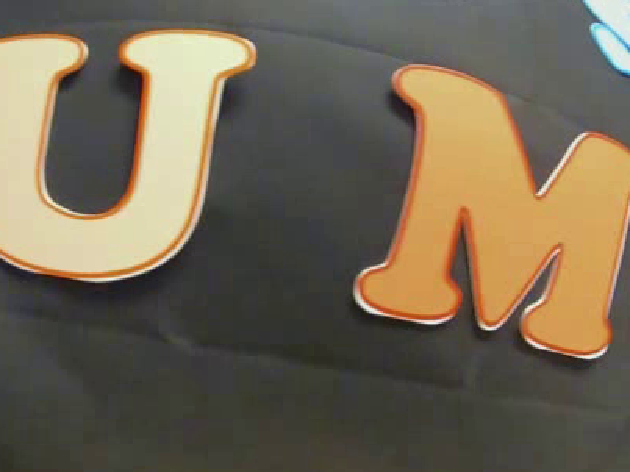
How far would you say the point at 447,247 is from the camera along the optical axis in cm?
54.2

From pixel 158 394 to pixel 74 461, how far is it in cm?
15.8

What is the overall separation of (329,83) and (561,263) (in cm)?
35.4

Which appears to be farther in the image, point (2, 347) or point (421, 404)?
point (421, 404)

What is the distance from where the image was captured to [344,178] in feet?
1.705

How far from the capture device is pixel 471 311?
556 millimetres

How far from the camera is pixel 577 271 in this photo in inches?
22.70

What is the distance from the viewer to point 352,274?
528mm

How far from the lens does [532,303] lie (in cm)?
56.8

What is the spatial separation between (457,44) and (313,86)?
19.9 cm

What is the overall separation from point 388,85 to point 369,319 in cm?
29.0

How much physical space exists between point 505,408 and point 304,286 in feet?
1.070

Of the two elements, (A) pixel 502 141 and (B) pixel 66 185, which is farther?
(A) pixel 502 141

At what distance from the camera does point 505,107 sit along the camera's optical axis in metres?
0.550

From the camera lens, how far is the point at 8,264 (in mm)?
451

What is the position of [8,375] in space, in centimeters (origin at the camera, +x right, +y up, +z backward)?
(-34.1, -16.9, -45.8)

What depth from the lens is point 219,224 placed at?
495mm

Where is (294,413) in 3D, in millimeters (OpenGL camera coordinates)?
(-17, -225, -531)

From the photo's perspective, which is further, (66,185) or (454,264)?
(454,264)

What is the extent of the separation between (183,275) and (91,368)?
158mm

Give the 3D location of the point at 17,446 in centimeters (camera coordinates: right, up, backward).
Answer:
(-35.2, -28.1, -46.7)
